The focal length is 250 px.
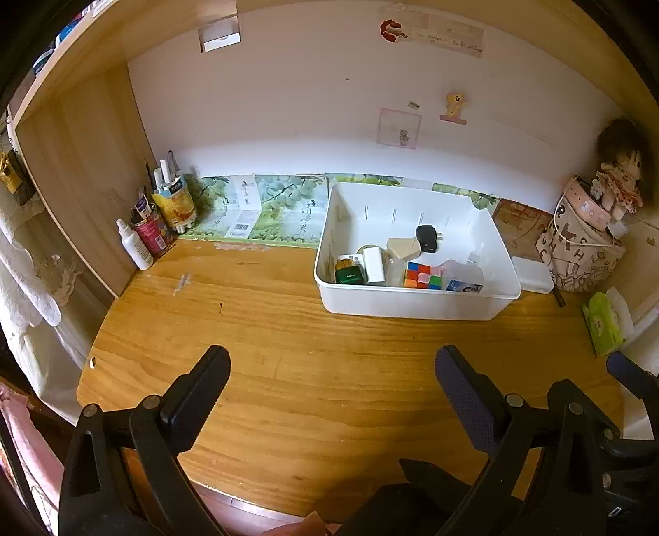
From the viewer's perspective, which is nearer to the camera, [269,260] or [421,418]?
[421,418]

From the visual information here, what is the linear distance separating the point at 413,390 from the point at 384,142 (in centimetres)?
40.5

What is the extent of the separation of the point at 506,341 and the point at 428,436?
20.9 cm

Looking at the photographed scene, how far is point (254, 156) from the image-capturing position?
45.4 cm

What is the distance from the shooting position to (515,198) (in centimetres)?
41.5

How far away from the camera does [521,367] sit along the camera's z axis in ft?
1.014

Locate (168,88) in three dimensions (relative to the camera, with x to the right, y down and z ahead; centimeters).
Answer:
(-32.7, -37.9, 32.5)

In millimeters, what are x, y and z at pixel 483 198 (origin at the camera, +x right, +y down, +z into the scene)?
(314, -159, 432)

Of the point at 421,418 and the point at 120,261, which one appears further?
the point at 120,261

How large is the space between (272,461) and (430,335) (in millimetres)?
291

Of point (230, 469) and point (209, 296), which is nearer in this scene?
point (230, 469)

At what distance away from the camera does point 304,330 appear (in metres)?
0.374

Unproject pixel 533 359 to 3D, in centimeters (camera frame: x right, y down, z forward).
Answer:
(35.0, 14.4, 31.3)

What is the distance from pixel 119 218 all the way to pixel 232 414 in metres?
0.447

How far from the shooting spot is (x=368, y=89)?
12.85 inches

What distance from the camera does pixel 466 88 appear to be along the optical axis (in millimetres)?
283

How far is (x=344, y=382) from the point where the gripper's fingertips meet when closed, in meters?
0.223

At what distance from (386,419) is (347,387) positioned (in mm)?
71

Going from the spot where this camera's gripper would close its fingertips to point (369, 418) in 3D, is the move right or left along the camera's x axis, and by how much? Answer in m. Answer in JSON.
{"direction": "right", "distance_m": 0.052}

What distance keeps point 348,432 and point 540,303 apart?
44.0 centimetres

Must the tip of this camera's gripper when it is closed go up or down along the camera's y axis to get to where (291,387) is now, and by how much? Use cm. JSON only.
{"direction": "down", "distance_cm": 11.7}

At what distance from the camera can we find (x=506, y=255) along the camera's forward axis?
1.131ft

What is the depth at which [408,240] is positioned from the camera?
448 mm

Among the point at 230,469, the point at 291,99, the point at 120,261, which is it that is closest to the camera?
the point at 230,469

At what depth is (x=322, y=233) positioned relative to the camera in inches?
14.71

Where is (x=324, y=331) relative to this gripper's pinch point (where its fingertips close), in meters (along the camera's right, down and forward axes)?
(-0.008, 0.048, 0.242)

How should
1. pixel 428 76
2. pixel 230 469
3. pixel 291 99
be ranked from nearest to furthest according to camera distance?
pixel 230 469 < pixel 428 76 < pixel 291 99
